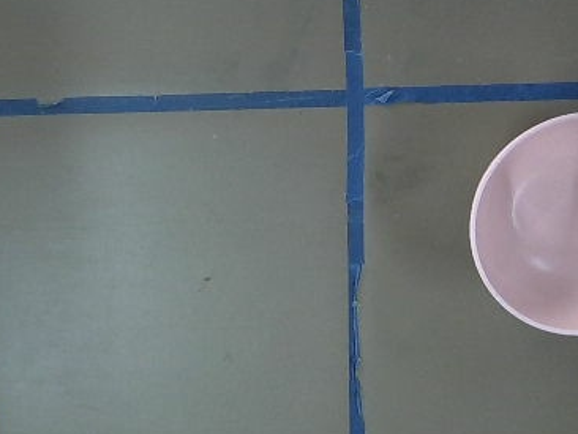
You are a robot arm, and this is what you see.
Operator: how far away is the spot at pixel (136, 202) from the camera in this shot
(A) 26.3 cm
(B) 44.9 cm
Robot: (B)
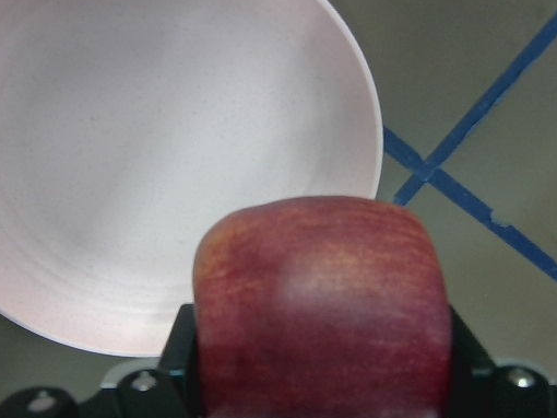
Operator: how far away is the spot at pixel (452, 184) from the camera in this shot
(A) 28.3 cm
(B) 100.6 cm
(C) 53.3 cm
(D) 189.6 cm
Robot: (A)
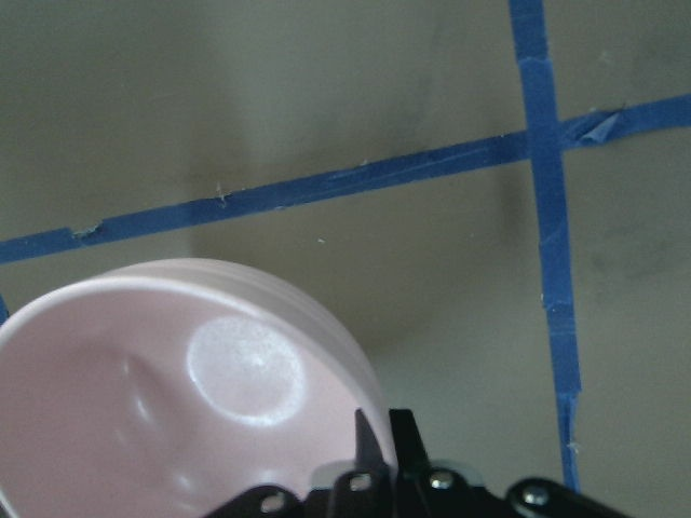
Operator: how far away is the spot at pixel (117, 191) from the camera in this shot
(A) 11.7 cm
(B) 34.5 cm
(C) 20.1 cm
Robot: (C)
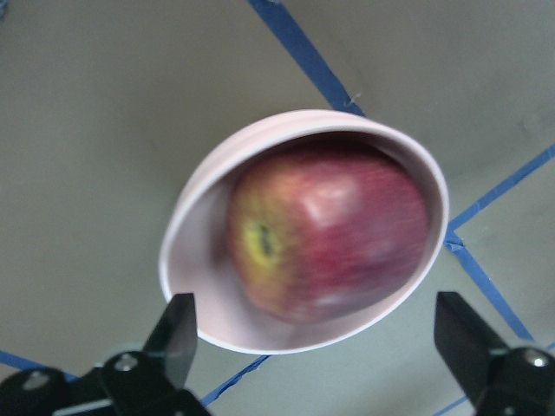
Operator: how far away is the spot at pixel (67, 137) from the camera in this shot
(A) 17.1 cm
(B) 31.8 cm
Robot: (A)
